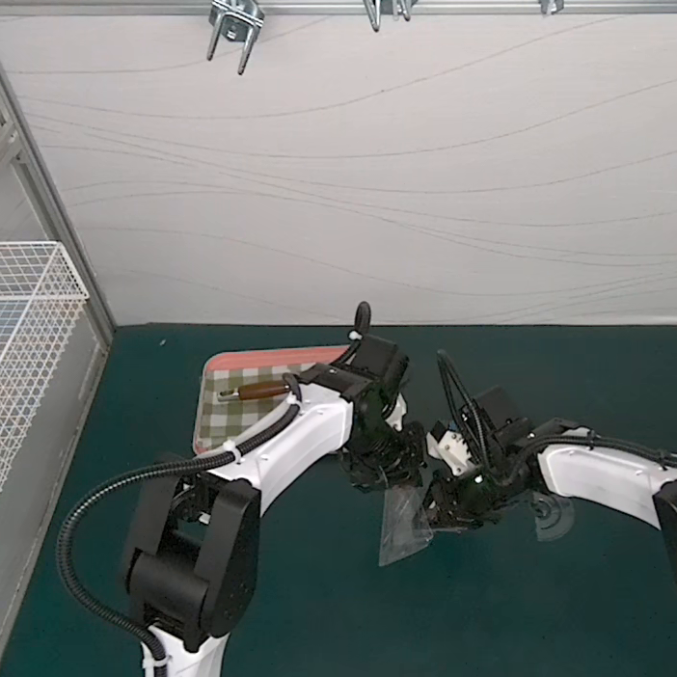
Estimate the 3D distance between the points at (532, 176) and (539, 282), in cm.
23.3
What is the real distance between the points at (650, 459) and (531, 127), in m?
0.561
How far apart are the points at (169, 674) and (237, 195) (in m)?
0.718
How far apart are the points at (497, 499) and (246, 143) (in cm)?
60.4
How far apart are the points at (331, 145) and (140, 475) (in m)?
0.641
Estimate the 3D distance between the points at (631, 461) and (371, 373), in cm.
29.9
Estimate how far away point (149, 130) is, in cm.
97.6
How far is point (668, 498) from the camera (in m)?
0.570
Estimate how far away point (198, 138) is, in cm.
99.5
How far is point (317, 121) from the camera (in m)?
0.971
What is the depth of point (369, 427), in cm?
75.1
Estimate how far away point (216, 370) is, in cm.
116.6
